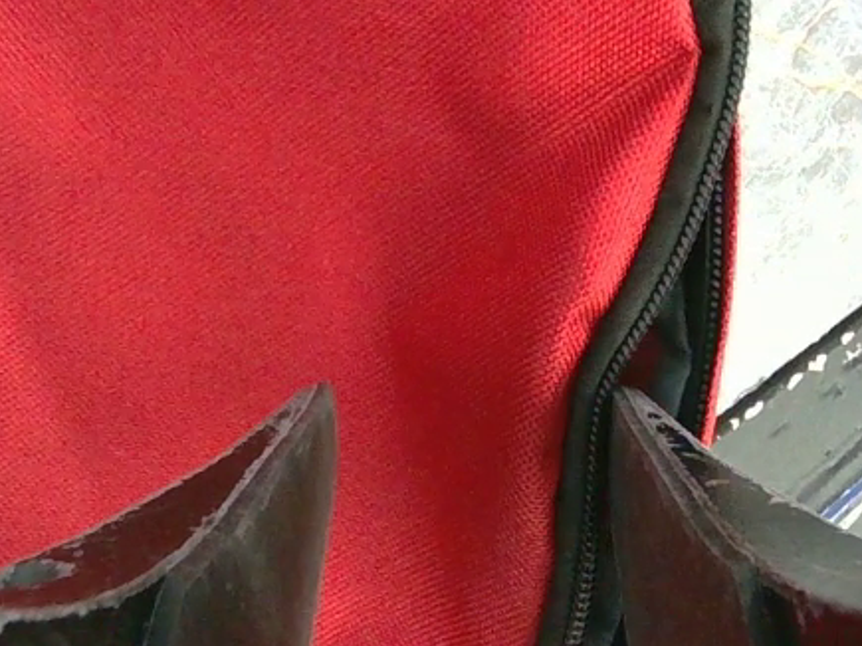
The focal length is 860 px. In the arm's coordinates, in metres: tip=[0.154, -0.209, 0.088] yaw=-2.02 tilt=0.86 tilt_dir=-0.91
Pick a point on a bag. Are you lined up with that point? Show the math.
Bag: at (155, 123)
Going straight down, the gripper lands at: (390, 365)
Error right in the image ~ -0.042 m
Error up in the image ~ 0.051 m
Image right, in the arm's axes = (cos(yaw), sin(yaw)) = (cos(-2.02), sin(-2.02)) = (-0.434, -0.901)
Image up, in the arm's axes = (-sin(yaw), cos(yaw)) = (0.901, -0.434)
Move = error right * image right + error up * image up = -0.042 * (-0.434, -0.901) + 0.051 * (0.901, -0.434) = (0.064, 0.016) m
Target = tip + move = (0.154, -0.209) + (0.064, 0.016) = (0.218, -0.193) m
Distance to move = sqrt(0.064**2 + 0.016**2) = 0.066 m
Lined up (within 0.02 m)? 0.066 >= 0.02, so no
